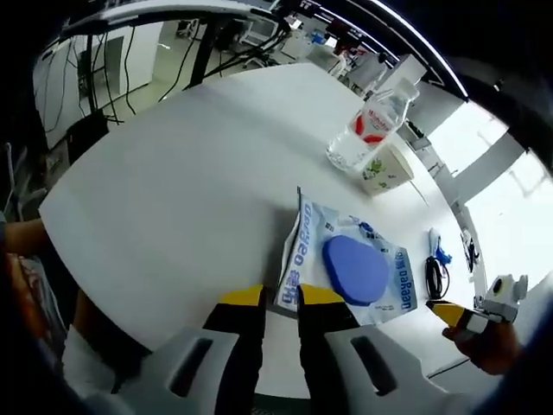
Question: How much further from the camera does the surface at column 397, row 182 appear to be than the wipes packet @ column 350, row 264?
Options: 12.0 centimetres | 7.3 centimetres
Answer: 7.3 centimetres

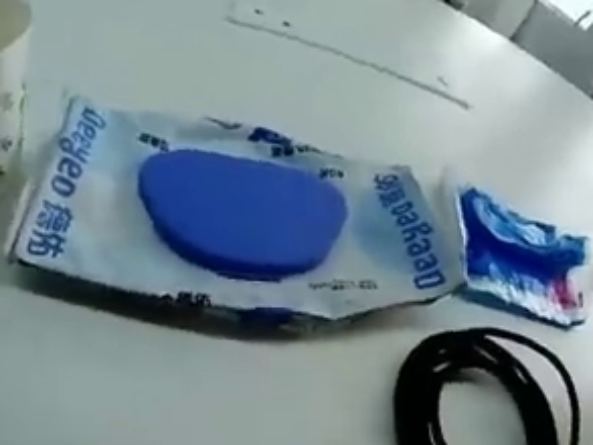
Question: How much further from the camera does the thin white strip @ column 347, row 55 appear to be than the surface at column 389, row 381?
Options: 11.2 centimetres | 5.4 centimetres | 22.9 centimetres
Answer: 22.9 centimetres

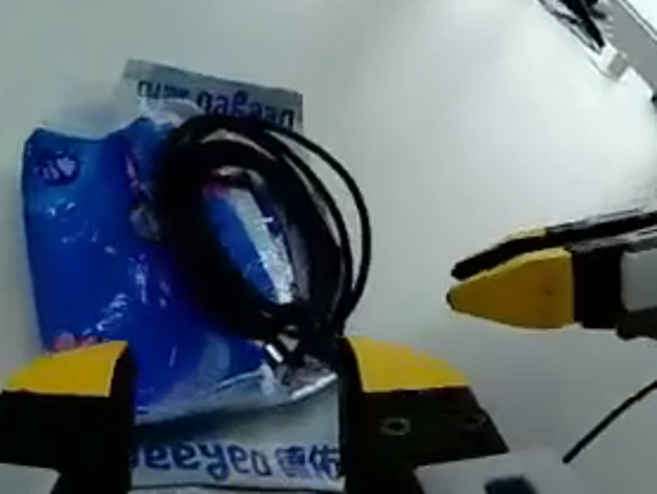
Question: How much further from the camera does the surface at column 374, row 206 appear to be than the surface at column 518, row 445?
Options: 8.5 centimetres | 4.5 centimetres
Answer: 4.5 centimetres

